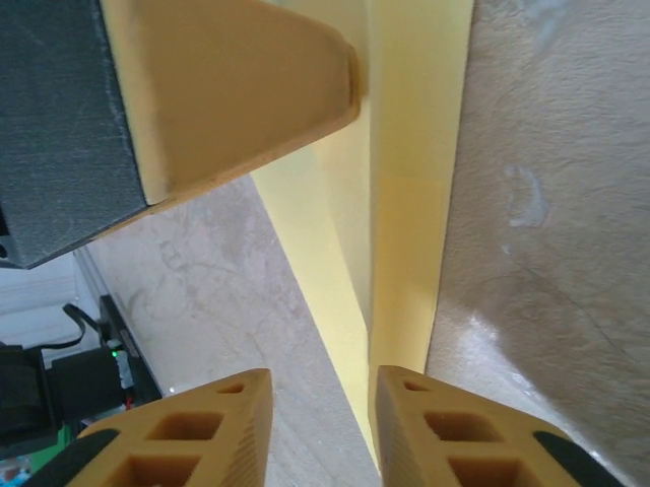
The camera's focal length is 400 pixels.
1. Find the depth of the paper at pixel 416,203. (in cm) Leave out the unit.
10.9
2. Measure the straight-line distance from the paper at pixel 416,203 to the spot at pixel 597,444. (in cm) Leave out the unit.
6.8
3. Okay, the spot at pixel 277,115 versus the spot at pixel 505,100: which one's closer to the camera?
spot at pixel 277,115
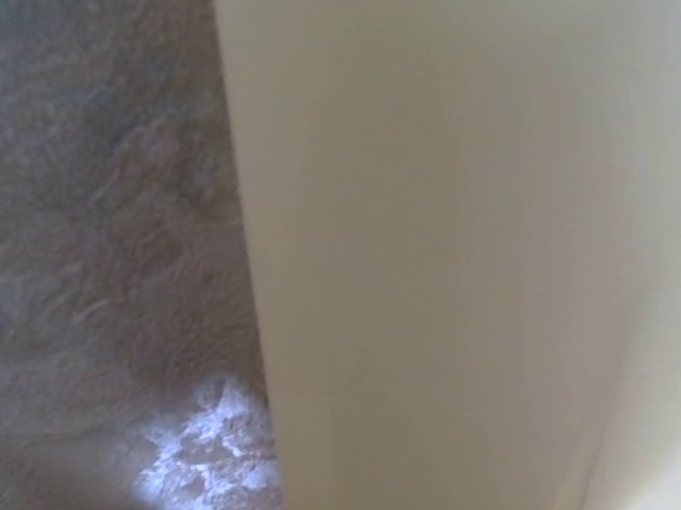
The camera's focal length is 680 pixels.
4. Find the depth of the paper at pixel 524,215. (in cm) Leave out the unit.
6.9
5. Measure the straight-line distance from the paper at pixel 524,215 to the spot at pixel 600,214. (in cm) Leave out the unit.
0.9
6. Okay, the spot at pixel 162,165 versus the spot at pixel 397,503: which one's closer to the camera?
spot at pixel 162,165
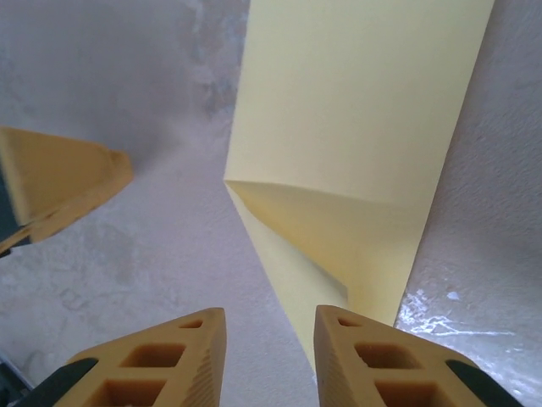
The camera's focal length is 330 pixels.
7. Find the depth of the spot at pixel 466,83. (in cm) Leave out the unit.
11.1
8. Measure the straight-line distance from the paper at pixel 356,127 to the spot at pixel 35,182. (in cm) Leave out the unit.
12.2
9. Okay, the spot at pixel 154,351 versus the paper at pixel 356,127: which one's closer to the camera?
spot at pixel 154,351
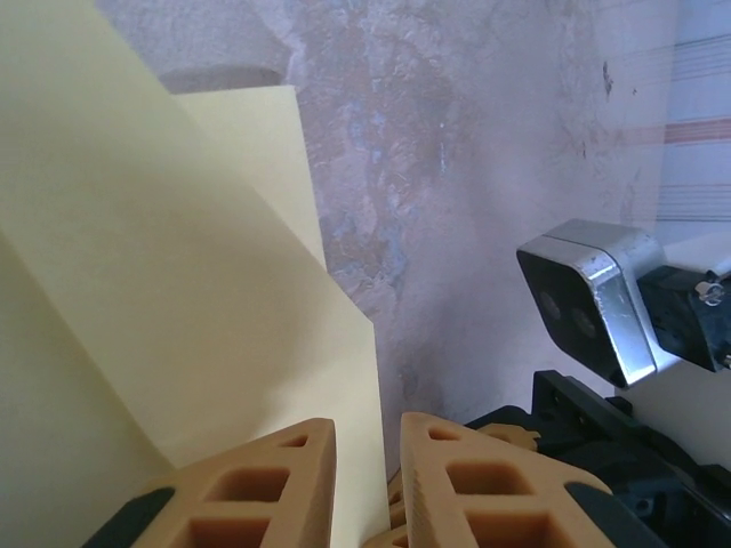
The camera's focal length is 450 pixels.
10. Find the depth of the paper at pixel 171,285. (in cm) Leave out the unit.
8.2
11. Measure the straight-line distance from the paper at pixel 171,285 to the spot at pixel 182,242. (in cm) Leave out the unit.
0.8
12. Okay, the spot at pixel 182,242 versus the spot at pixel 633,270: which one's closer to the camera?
spot at pixel 182,242
